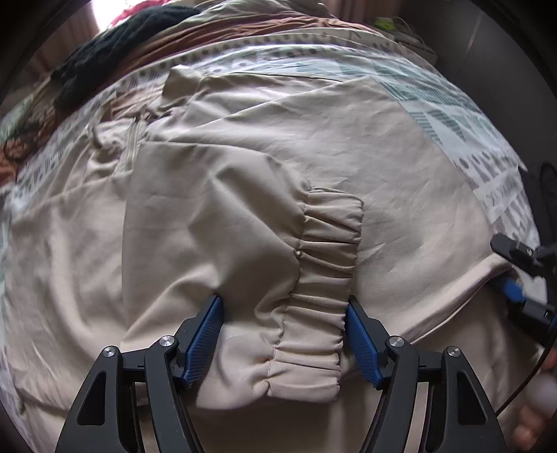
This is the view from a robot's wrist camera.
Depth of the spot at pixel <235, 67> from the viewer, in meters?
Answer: 0.258
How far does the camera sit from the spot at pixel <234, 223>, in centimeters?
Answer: 10.0
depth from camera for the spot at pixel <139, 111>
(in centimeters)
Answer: 20.2
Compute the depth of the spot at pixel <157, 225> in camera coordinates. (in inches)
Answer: 4.4
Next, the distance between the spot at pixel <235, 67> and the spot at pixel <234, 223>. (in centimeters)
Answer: 32.5
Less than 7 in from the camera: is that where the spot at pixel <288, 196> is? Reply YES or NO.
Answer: YES.
